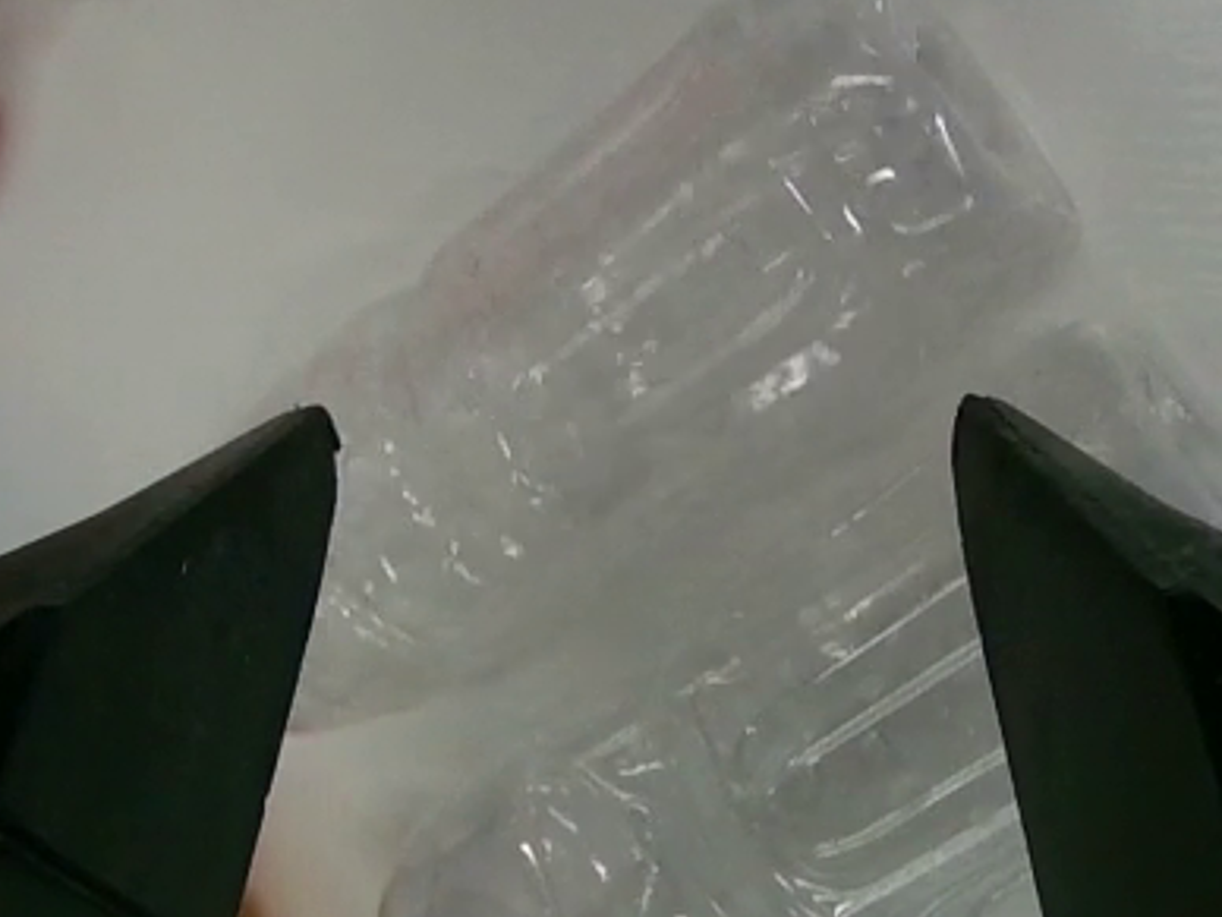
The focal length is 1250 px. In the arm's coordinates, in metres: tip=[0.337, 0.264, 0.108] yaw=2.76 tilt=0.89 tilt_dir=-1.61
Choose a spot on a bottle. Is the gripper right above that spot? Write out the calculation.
Bottle: pixel (795, 219)
Spot straight below the gripper: (833, 355)
Gap right in the picture ≈ -0.007 m
Gap up in the picture ≈ 0.024 m
Picture right, in the arm's axes = (cos(yaw), sin(yaw)) = (cos(2.76), sin(2.76)) = (-0.928, 0.372)
Picture up, in the arm's axes = (-sin(yaw), cos(yaw)) = (-0.372, -0.928)
Move = gap right × picture right + gap up × picture up = -0.007 × (-0.928, 0.372) + 0.024 × (-0.372, -0.928) = (-0.002, -0.025) m
Target = tip + move = (0.337, 0.264) + (-0.002, -0.025) = (0.335, 0.239) m
Length of the move = √((-0.002)² + (-0.025)²) = 0.025 m
Lined up (within 0.02 m)? 0.025 ≥ 0.02, so no
